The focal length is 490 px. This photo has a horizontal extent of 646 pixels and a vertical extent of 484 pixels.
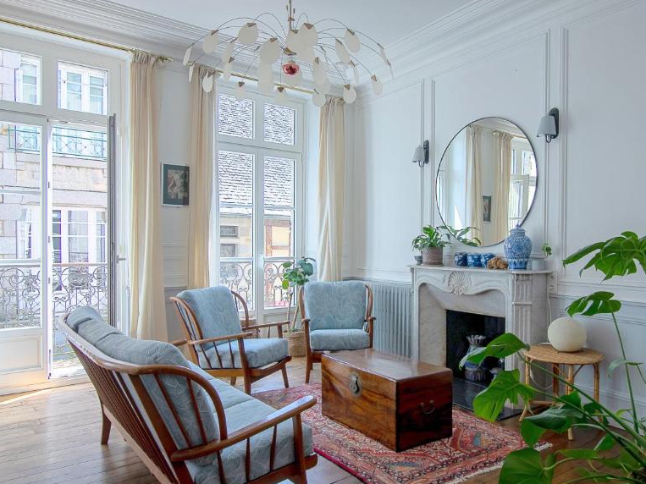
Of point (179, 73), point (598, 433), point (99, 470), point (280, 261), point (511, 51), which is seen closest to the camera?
point (99, 470)

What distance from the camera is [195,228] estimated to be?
4859mm

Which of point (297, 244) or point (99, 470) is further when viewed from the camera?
point (297, 244)

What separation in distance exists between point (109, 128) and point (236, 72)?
140 centimetres

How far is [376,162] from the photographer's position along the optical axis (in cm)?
560

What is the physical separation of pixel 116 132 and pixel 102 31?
874mm

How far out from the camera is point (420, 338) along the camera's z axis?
4.61 meters

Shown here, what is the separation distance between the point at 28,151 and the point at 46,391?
6.77ft

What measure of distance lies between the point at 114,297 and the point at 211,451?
3.22 metres

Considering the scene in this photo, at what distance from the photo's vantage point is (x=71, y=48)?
178 inches

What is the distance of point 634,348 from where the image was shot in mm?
3241

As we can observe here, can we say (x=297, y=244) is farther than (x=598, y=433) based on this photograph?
Yes

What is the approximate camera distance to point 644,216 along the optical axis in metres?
3.21

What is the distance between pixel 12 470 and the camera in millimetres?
2811

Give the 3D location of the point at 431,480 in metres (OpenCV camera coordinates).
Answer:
(0.57, 1.26, 2.52)

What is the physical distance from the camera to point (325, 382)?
3.46 m

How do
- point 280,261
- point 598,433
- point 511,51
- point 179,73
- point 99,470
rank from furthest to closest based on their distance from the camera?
point 280,261
point 179,73
point 511,51
point 598,433
point 99,470

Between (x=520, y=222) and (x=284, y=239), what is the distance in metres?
2.85

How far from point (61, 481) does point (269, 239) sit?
347cm

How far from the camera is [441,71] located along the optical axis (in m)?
4.75

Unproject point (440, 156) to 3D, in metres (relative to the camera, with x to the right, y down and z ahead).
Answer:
(1.16, -0.84, 4.76)

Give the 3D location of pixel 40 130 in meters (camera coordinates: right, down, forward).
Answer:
(-2.43, -0.96, 4.37)

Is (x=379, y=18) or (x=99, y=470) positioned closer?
(x=99, y=470)
